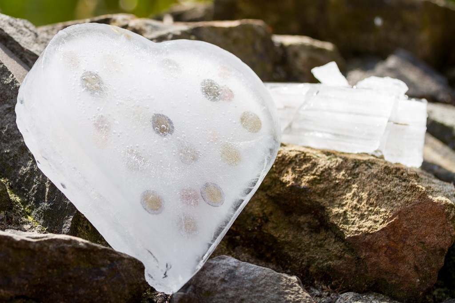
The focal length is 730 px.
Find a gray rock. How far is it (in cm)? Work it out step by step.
Position in the image: (210, 32)
Edge pixels: (39, 29), (276, 50)
Size in the image = √((276 - 39)² + (50 - 29)²) = 238 px
Physical size ≈ 30.0 cm
Depth = focal length × physical size / size in the image = 730 × 30.0 / 238 = 92.0 cm
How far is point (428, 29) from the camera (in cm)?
121.9
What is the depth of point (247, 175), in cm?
63.4
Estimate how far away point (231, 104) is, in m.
0.645
